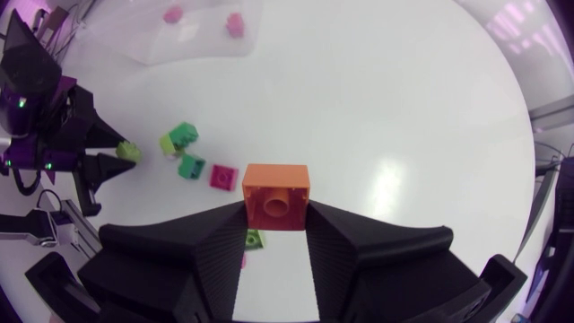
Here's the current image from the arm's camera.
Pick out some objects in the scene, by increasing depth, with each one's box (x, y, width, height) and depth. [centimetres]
- pink toy brick: [163, 5, 20, 19]; 16.8 cm
- clear plastic container: [84, 0, 179, 65]; 19.8 cm
- pink toy brick: [226, 13, 19, 26]; 21.5 cm
- green toy brick: [160, 135, 24, 23]; 26.0 cm
- magenta toy brick: [210, 164, 29, 27]; 26.3 cm

